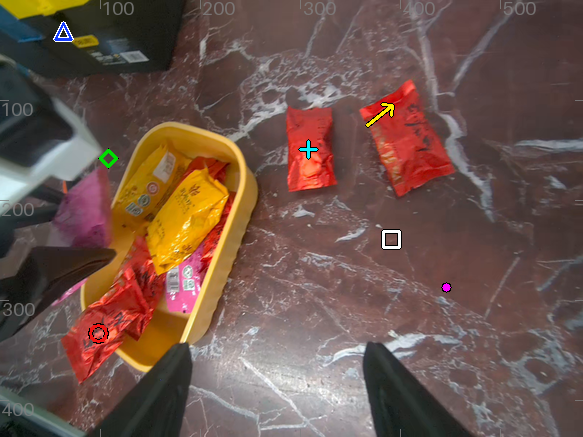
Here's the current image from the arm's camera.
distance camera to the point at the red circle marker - 23.4 centimetres
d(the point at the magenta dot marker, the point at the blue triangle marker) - 55.1 centimetres
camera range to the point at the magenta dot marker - 24.8 centimetres
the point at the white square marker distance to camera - 26.7 centimetres
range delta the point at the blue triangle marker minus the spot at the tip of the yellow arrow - 4.9 centimetres
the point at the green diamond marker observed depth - 39.6 centimetres
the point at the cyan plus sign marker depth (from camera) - 27.2 centimetres
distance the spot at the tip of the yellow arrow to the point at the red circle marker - 36.7 centimetres
